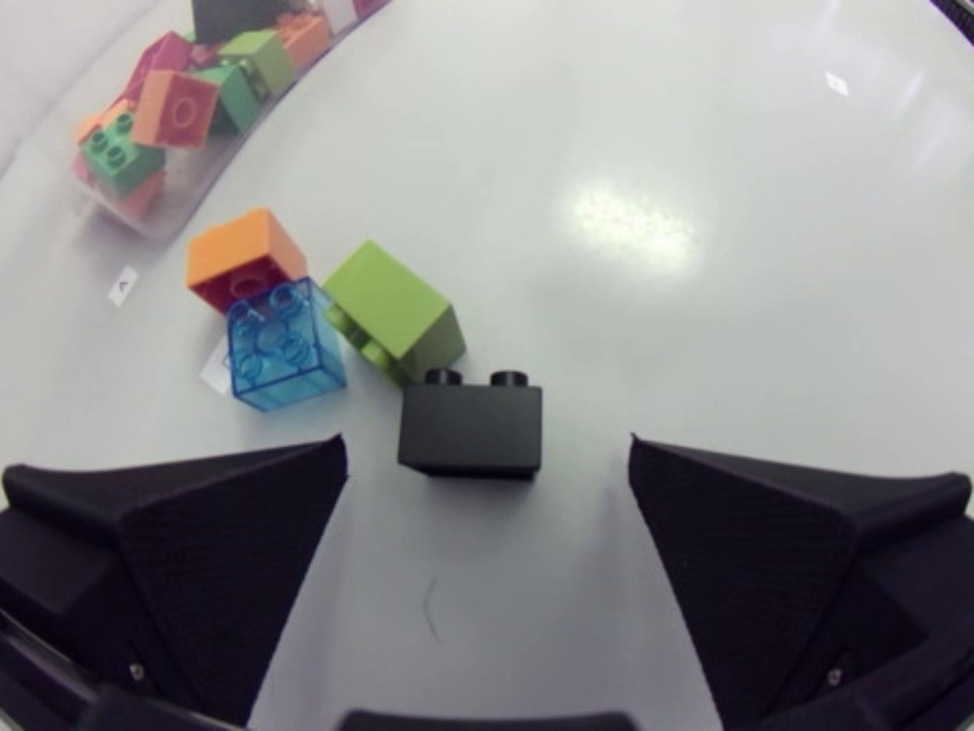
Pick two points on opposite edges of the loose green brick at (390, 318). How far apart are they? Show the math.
Real size ~ 2.5 cm
Endpoints: (360, 350), (427, 282)
Size in pixels = sqrt((427 - 360)**2 + (350 - 282)**2) = 95 px
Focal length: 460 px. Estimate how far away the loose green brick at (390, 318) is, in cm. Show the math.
Depth = focal length * real size / size in pixels = 460 * 2.5 / 95 = 12.1 cm
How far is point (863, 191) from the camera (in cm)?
15.3
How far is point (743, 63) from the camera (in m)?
0.188
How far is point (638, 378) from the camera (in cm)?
13.1
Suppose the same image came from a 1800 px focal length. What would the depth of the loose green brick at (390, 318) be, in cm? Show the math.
Depth = focal length * real size / size in pixels = 1800 * 2.5 / 95 = 47.4 cm
